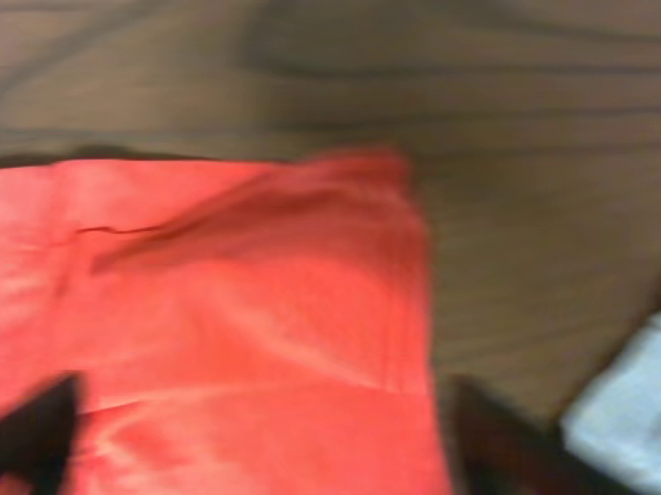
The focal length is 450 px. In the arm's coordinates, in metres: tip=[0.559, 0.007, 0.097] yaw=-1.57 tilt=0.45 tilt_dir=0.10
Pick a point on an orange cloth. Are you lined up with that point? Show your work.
Orange cloth: at (210, 281)
Spot straight below the gripper: (278, 330)
Offset right in the image ≈ -0.030 m
Offset up in the image ≈ 0.022 m
Image right, in the arm's axes = (cos(yaw), sin(yaw)) = (cos(-1.57), sin(-1.57)) = (0.001, -1.000)
Image up, in the arm's axes = (-sin(yaw), cos(yaw)) = (1.000, 0.001)
Move = offset right × image right + offset up × image up = -0.030 × (0.001, -1.000) + 0.022 × (1.000, 0.001) = (0.022, 0.030) m
Target = tip + move = (0.559, 0.007) + (0.022, 0.030) = (0.581, 0.037) m
Length of the move = √(0.022² + 0.030²) = 0.037 m
Lined up (within 0.02 m)? 0.037 ≥ 0.02, so no
